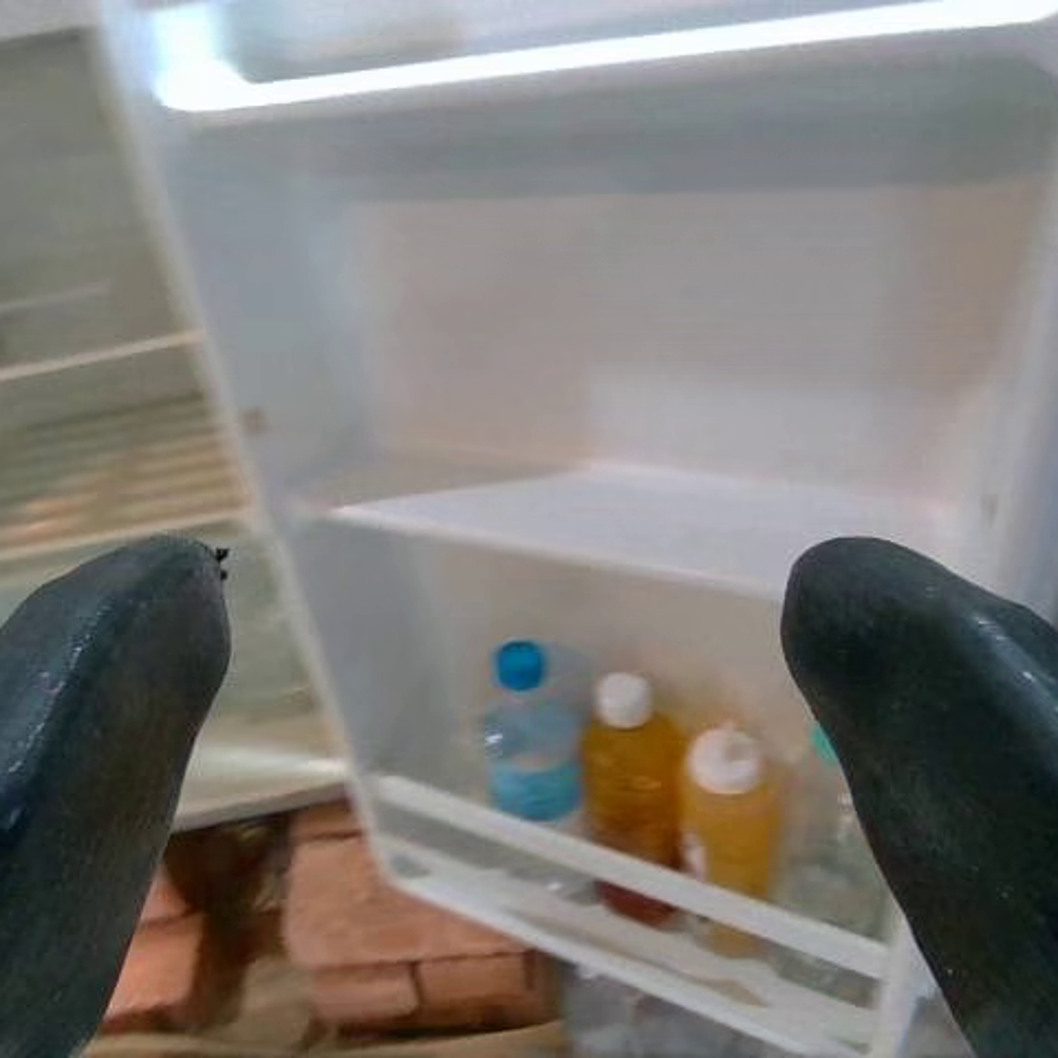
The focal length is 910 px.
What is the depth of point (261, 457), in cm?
47.2
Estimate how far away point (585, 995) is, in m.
0.861
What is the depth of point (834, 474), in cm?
39.5
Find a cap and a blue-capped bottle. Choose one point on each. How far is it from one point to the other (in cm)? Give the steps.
Cap: pixel (622, 695), depth ≈ 51.9 cm
Blue-capped bottle: pixel (530, 726), depth ≈ 55.3 cm
Gap in the image plane ≈ 5.6 cm
Depth gap = 55.3 − 51.9 = 3.4 cm
Total distance = √(gap in the image plane² + depth gap²) = √(5.6² + 3.4²) = 6.6 cm
